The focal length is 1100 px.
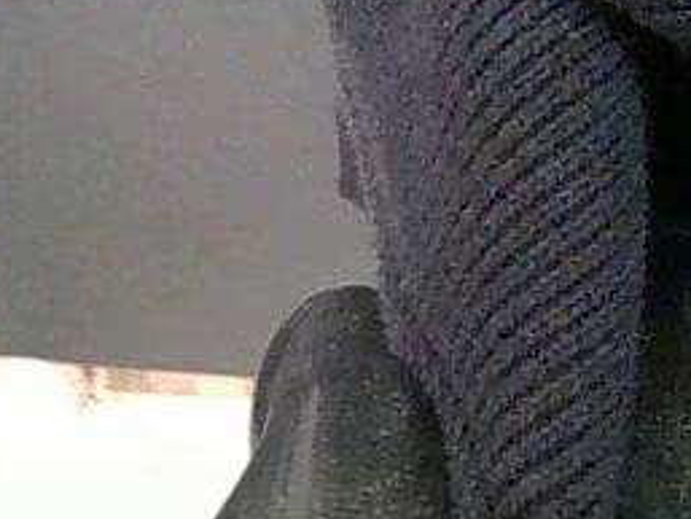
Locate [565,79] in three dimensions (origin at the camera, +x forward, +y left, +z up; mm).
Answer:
(61, -13, 10)

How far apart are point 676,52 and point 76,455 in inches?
39.34

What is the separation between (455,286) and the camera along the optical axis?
0.065 m

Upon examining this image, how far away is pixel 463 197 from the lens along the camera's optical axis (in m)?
0.064

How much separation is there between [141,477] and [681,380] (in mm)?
954

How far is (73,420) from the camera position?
40.58 inches

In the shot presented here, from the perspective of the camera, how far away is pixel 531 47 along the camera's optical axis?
0.201 feet

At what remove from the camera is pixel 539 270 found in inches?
2.42

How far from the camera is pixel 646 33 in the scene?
63mm

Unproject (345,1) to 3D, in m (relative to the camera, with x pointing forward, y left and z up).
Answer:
(0.073, 0.000, 0.017)

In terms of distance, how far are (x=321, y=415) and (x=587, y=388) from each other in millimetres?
17

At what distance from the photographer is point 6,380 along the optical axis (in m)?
1.072

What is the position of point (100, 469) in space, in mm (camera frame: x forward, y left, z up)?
(993, 219, -189)

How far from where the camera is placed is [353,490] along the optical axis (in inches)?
2.40

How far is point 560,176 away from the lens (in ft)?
0.201
